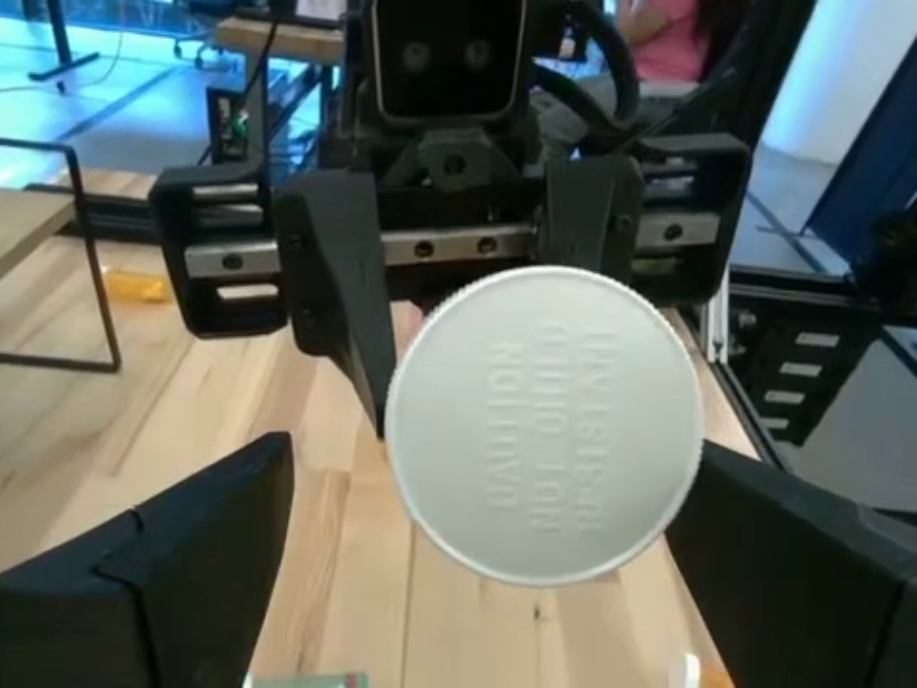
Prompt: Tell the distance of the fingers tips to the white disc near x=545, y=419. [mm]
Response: 30 mm.

